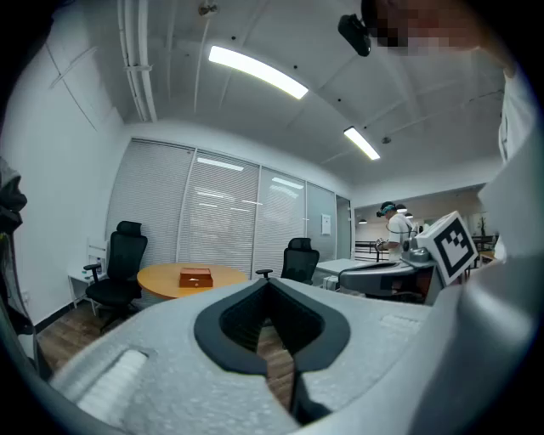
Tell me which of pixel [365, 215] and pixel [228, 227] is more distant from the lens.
pixel [365, 215]
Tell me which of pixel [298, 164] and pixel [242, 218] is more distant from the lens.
pixel [298, 164]
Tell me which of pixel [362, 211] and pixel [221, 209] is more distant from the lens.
pixel [362, 211]
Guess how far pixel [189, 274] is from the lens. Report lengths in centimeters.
roughly 87 centimeters
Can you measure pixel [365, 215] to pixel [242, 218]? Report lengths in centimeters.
roughly 428 centimeters
